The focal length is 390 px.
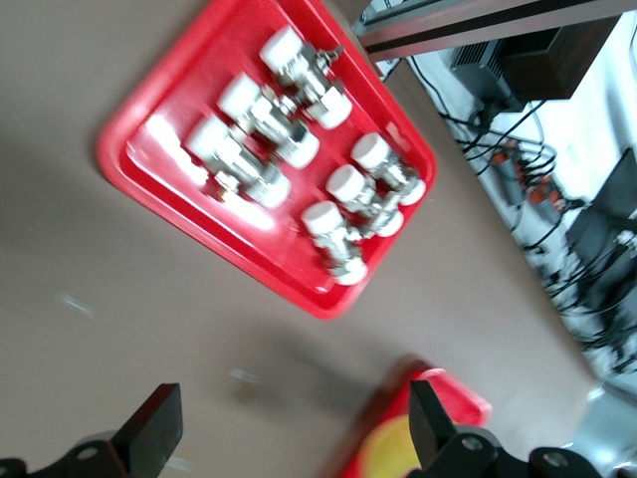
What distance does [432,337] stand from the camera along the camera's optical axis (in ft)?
2.165

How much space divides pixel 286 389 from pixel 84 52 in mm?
445

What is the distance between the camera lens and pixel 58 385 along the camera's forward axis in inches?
15.04

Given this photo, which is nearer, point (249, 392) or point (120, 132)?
point (120, 132)

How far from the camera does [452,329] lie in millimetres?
683

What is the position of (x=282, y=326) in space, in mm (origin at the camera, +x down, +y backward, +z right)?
(107, -497, -51)

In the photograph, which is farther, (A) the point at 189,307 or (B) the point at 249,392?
(B) the point at 249,392

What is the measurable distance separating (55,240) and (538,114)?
693 mm

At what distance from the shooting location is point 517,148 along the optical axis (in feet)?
2.043

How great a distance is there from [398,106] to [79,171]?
1.131ft

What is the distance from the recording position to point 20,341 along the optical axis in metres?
0.355

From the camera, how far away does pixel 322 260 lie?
1.627 feet

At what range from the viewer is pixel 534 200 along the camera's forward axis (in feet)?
2.269

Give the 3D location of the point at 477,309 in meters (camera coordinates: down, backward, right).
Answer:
(0.121, -0.704, 0.285)

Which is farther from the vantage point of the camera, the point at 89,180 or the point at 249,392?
the point at 249,392

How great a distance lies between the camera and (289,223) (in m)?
0.457

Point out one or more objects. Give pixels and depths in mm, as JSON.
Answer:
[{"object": "metal fittings", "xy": [270, 130], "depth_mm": 375}]

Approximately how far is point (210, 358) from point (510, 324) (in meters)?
0.605
